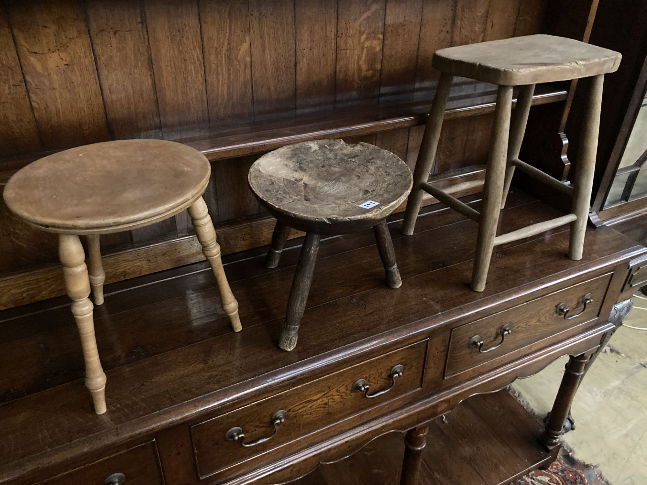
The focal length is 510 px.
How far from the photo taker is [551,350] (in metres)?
1.37

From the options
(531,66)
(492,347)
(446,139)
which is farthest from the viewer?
(446,139)

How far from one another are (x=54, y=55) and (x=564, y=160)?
1346mm

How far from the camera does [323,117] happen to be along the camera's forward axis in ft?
4.17

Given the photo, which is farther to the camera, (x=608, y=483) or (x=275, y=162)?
(x=608, y=483)

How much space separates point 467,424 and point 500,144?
1.10 m

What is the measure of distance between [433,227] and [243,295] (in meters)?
0.58

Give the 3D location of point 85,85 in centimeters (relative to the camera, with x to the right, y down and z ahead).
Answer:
(-48, -32, 104)

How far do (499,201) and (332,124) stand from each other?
0.42 m

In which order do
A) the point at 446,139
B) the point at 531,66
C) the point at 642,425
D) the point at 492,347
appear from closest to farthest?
the point at 531,66 < the point at 492,347 < the point at 446,139 < the point at 642,425

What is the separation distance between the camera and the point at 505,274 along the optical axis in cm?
125

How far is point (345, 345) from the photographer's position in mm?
1032

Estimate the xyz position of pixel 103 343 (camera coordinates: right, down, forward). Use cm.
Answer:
(-44, 20, 103)

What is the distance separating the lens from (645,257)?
150 centimetres

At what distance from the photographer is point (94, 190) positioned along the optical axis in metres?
0.81

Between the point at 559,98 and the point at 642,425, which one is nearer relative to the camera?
the point at 559,98

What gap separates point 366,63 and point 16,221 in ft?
2.93

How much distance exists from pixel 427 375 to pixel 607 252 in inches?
23.6

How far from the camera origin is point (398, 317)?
1.10 m

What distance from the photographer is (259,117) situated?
1247 mm

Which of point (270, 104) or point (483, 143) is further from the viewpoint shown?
point (483, 143)

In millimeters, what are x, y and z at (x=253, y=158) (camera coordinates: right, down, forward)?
(-173, -207, 1275)

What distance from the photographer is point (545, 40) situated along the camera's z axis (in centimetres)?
121
